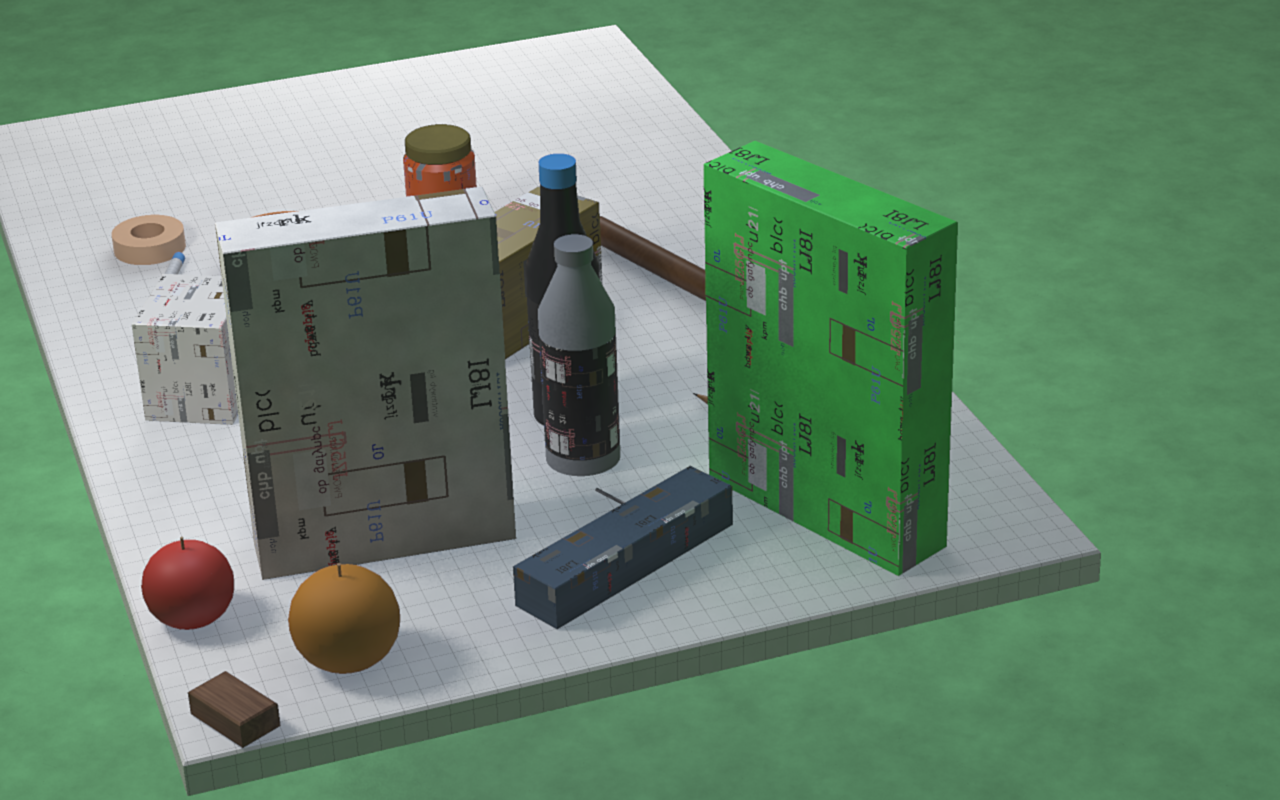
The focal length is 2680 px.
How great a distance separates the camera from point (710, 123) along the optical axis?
4.203 m

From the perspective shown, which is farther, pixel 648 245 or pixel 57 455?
pixel 57 455

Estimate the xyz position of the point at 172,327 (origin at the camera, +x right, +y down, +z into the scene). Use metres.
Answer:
(-0.383, -0.059, 2.199)

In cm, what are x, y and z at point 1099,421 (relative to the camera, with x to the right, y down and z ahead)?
(58.1, 2.7, 339.3)

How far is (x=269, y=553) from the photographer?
2.029 m

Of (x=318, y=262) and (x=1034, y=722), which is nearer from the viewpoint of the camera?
(x=318, y=262)

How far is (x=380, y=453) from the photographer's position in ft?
6.593

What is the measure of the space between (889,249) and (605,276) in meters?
0.596

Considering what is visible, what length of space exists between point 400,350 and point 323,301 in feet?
0.236

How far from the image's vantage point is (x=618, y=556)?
199.4 centimetres

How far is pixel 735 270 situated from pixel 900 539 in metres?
0.237

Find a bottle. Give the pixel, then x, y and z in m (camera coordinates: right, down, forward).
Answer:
(578,365), at (-0.048, -0.027, 2.102)

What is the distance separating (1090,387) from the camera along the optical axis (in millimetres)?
3467

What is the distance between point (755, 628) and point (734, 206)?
1.028ft

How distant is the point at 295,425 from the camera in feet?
6.496

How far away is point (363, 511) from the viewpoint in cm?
203.1

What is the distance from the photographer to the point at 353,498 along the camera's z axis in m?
2.023

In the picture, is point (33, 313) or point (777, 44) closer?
point (33, 313)
